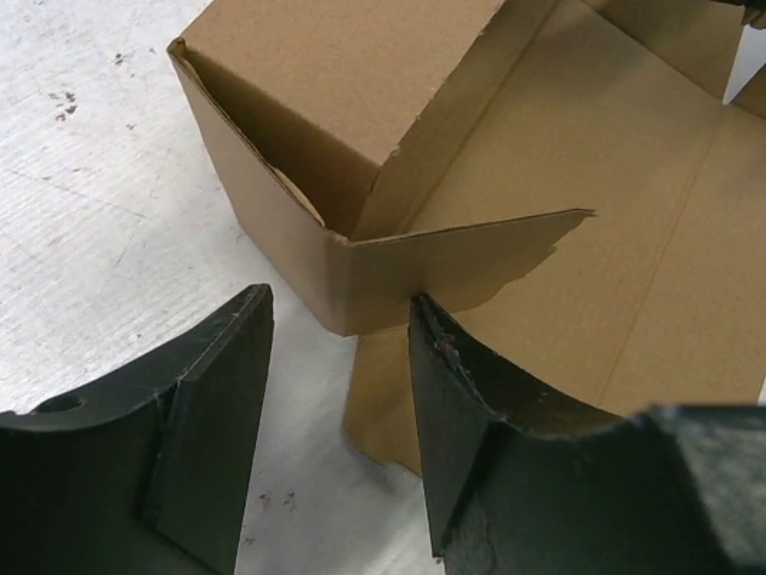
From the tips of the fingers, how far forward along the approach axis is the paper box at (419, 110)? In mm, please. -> 7 mm.
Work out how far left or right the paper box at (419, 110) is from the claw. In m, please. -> Roughly 0.017 m to the right for the paper box at (419, 110).
